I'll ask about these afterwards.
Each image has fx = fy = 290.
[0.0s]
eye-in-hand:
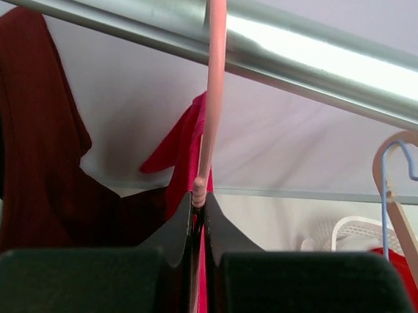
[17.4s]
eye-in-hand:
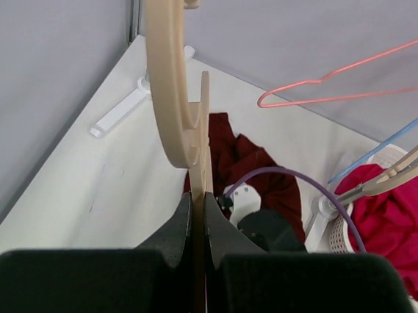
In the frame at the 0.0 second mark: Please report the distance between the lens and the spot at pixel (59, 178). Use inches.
14.9 inches
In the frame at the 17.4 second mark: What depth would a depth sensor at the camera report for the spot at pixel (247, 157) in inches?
25.0 inches
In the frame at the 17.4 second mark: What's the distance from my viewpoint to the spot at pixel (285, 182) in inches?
27.0 inches
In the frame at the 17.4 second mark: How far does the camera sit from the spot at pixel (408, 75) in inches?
26.7 inches
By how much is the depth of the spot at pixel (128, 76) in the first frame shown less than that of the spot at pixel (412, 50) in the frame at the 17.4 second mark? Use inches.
9.1 inches
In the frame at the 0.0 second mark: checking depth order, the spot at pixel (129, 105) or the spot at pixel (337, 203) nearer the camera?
the spot at pixel (129, 105)
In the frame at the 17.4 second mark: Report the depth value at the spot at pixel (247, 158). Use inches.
25.0 inches
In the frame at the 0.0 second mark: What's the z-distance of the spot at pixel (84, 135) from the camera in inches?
18.4 inches
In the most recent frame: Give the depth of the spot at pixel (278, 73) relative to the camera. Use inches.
30.6 inches
